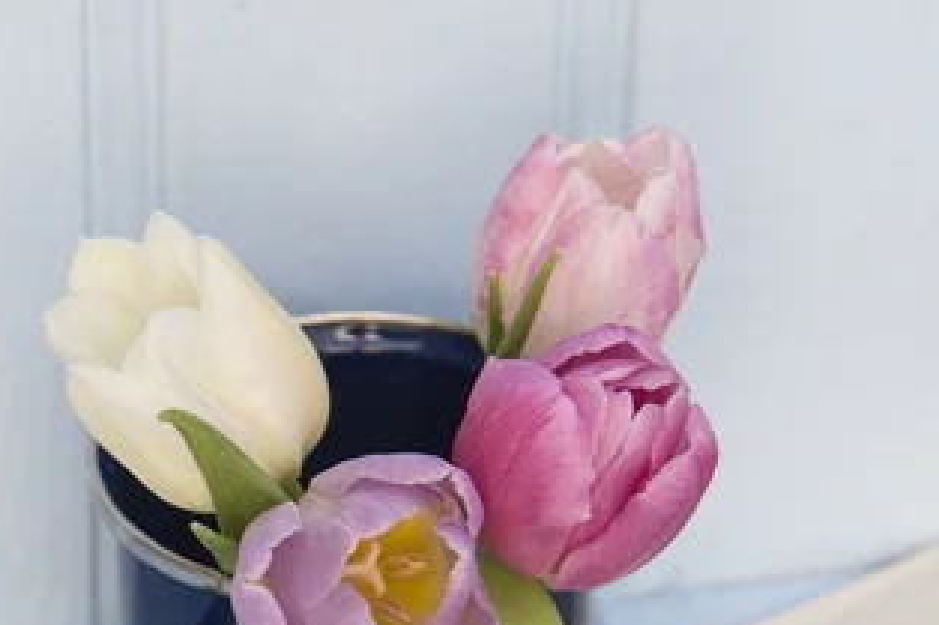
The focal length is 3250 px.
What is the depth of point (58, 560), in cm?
68.1
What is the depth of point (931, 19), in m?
0.67
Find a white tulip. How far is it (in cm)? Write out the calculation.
Position in the image: (183, 357)
Opposite edges: (73, 264), (303, 459)
Span in the image = sqrt((303 - 73)**2 + (459 - 264)**2) = 302 px
Physical span ~ 5.0 cm
Depth = focal length * physical span / span in the image = 3250 * 5.0 / 302 = 53.8 cm
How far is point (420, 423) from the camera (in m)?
0.61
